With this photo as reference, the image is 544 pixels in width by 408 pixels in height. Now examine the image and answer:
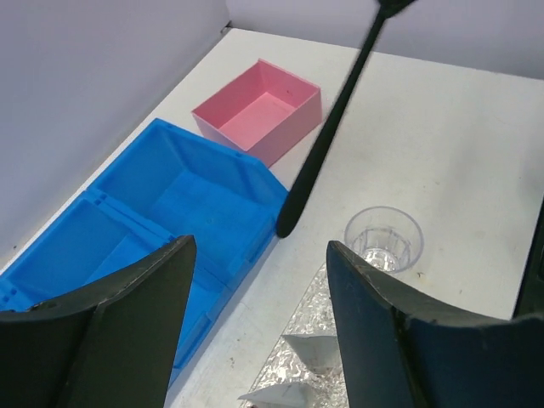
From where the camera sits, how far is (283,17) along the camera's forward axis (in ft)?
2.516

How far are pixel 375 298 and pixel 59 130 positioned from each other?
26.77 inches

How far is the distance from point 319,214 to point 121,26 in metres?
0.513

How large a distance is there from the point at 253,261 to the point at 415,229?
8.16 inches

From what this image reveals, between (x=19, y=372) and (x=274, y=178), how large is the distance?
402 millimetres

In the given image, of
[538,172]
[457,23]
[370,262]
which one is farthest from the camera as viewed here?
[457,23]

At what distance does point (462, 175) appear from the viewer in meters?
0.492

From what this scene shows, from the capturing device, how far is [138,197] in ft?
1.745

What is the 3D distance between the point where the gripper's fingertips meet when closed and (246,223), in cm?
36.6

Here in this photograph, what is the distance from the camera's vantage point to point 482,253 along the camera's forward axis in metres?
0.429

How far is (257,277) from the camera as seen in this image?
0.468 metres

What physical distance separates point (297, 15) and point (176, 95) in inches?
12.86

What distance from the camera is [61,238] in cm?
44.9

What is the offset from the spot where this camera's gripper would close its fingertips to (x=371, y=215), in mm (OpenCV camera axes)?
(125, -8, 248)

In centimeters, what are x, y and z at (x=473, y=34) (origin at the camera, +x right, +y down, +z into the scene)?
(36.5, -31.2, 59.4)

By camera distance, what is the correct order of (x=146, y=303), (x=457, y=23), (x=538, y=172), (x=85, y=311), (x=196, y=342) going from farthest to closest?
(x=457, y=23)
(x=538, y=172)
(x=196, y=342)
(x=146, y=303)
(x=85, y=311)

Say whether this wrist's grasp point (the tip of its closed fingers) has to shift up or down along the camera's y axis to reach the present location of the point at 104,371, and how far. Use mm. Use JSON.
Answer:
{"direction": "down", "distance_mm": 19}

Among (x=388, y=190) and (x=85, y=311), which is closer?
(x=85, y=311)

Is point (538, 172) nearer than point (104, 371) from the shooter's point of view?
No

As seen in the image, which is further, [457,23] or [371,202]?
[457,23]

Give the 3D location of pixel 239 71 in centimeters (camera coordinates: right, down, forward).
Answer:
(-6.7, -29.6, 72.5)

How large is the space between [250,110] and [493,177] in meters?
0.424

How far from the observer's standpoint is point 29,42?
51.0cm

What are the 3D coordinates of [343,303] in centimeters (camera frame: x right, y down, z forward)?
(2.5, 3.2, 11.3)

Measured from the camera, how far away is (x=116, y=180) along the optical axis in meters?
0.487

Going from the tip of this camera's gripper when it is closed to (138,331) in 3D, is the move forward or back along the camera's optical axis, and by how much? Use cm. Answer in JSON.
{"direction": "back", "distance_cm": 5.9}

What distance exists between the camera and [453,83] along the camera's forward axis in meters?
0.592
